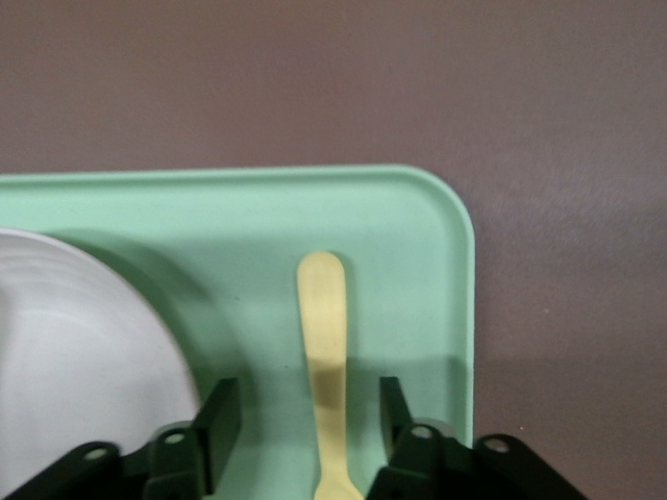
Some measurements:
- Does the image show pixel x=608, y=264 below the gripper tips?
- No
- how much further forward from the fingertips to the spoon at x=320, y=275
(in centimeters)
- About 2.4 cm
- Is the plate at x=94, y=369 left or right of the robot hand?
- Left
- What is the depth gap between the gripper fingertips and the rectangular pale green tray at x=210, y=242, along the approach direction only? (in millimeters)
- About 39 mm
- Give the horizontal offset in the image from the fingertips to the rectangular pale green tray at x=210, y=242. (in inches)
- 2.0 in left
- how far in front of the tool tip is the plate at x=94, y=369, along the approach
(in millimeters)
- About 38 mm
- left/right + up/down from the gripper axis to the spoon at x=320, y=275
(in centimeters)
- 0.4 cm right, 4.7 cm up
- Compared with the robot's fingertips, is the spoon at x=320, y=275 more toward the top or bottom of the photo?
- Top
